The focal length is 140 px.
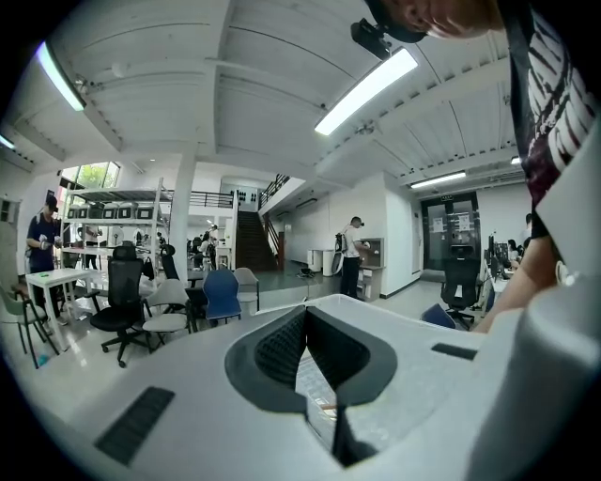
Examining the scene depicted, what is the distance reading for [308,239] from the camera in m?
5.045

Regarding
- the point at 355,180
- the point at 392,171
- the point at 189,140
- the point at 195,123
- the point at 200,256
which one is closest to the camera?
the point at 195,123

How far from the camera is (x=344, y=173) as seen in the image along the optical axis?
3.016m

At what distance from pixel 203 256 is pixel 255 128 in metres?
3.807

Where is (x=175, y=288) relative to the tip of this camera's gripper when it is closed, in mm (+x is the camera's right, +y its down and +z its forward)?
(-1341, 476, 1038)

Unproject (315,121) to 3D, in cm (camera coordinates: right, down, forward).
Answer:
(19.0, -159.5, 160.0)

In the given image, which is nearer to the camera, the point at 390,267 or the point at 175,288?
the point at 175,288

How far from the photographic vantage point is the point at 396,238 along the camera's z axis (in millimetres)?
2834

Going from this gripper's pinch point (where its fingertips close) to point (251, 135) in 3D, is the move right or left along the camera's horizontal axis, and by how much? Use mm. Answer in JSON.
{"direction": "left", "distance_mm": 798}

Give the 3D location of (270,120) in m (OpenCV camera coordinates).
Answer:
(-0.423, -1.610, 1.578)

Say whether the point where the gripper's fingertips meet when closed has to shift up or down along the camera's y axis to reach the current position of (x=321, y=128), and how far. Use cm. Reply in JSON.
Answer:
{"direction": "up", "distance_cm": 125.4}

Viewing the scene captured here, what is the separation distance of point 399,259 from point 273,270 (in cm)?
357.8

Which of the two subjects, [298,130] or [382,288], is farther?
[382,288]

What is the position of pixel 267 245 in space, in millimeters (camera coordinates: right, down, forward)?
(-1300, 261, 5190)

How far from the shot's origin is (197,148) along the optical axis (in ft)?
5.947

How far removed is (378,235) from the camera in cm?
279.5

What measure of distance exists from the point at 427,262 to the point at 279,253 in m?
4.918

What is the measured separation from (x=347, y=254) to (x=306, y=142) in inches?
80.73

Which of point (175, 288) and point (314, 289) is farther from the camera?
point (314, 289)

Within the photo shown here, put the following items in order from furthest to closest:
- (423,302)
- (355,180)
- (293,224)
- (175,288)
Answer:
1. (293,224)
2. (355,180)
3. (423,302)
4. (175,288)

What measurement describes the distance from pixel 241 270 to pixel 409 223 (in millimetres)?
4110

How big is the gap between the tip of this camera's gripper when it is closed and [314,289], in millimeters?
2986

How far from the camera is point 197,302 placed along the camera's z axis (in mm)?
1478

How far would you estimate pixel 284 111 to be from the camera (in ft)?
4.678

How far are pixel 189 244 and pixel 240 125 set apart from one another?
21.067 feet

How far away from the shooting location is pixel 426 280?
11.369 feet

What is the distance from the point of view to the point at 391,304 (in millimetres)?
2310
